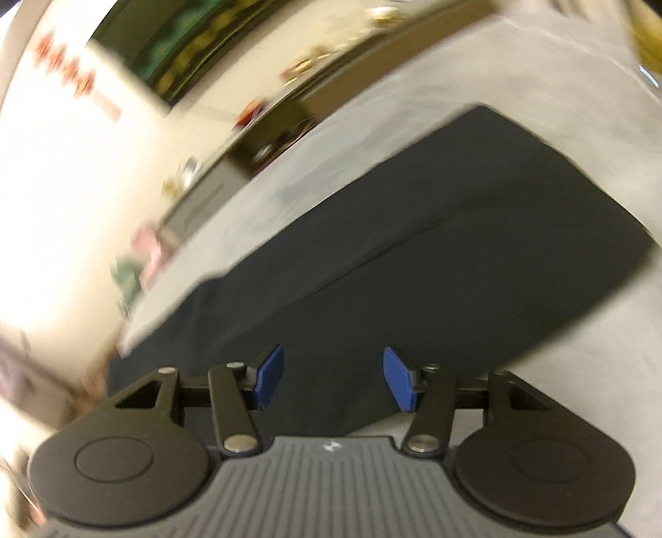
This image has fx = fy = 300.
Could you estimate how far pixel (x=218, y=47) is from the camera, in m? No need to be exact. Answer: 1.25 m
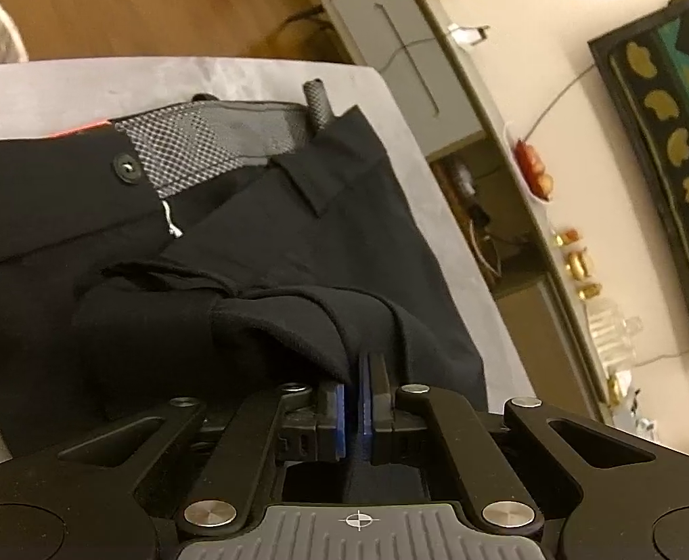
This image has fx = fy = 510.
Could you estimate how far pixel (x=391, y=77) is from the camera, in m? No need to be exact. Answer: 1.52 m
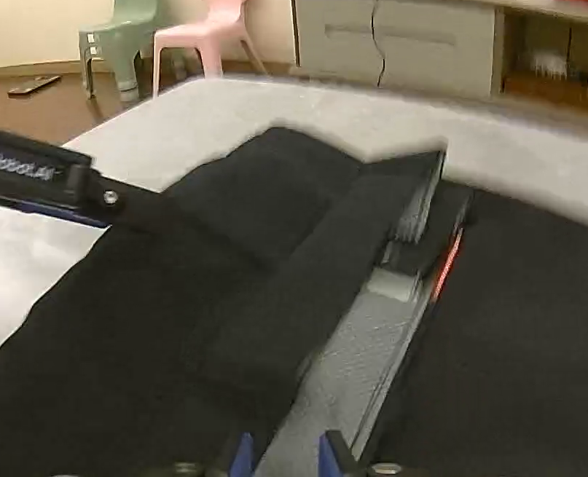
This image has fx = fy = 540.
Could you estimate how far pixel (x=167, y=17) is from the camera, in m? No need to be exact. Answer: 2.35 m
